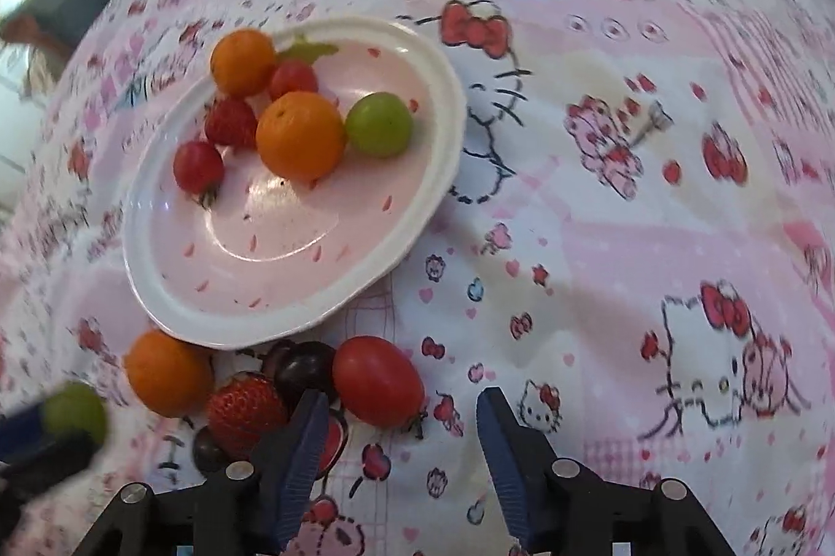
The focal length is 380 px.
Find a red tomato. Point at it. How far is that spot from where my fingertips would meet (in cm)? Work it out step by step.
Where the fingertips would meet: pixel (406, 406), depth ≈ 12.9 cm
Red tomato: pixel (379, 385), depth ≈ 12.4 cm
Ahead = object depth - fingertip depth = 12.4 - 12.9 = -0.5 cm
Right of the fingertips ≈ -0.9 cm
Down from the fingertips ≈ -0.9 cm
Total distance = √(ahead² + right² + down²) = √((-0.5)² + (-0.9)² + (-0.9)²) = 1.4 cm
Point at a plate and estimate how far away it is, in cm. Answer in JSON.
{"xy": [252, 269], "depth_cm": 17.6}
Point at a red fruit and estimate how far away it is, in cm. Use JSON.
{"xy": [232, 122], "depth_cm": 18.1}
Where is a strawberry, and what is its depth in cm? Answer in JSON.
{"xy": [245, 407], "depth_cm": 12.7}
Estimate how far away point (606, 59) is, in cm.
13.7
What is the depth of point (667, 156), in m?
0.126
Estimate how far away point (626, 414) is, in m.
0.105
